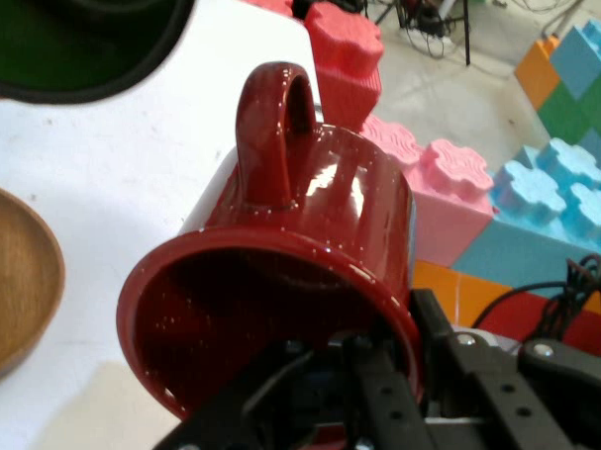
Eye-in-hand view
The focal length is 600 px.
How far does pixel 50,380 lie from the point of view of this shot? Report lengths in cm. 32.2
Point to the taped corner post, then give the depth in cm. no taped corner post visible
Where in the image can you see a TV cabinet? no TV cabinet in this image
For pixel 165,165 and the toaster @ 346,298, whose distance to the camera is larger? not in the image
